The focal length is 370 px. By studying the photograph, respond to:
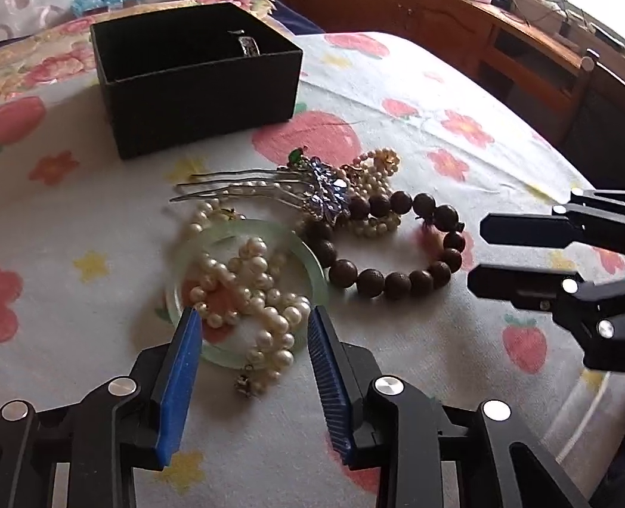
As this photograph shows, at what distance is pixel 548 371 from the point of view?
0.17 meters

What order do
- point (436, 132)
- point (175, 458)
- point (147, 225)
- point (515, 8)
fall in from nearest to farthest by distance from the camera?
point (175, 458)
point (147, 225)
point (436, 132)
point (515, 8)

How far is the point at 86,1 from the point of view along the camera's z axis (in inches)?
49.83

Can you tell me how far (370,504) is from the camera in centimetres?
12.1

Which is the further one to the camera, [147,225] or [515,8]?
[515,8]

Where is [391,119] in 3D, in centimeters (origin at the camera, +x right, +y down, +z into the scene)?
(6.8, -10.8, 28.4)

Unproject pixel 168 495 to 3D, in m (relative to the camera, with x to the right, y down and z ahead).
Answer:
(-0.049, 0.093, 0.108)

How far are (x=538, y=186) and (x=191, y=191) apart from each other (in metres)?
0.28

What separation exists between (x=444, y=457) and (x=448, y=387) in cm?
9.4

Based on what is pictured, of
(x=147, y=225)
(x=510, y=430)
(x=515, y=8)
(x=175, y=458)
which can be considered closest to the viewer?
(x=510, y=430)

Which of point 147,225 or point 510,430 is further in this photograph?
point 147,225

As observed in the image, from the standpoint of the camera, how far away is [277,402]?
0.461 ft

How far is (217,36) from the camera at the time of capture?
0.28m

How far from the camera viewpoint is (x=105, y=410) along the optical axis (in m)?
0.06

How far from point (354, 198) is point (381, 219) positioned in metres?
0.02

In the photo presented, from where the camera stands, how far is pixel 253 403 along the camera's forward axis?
0.454 feet

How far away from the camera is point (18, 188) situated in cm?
17.3

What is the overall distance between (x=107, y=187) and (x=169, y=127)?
2.11 inches

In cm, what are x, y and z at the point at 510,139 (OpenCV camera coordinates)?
(20.1, -10.7, 31.3)

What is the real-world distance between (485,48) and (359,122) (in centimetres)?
118.8

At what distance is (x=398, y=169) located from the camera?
0.24 m

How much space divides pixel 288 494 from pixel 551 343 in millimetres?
167

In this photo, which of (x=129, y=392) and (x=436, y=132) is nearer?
(x=129, y=392)
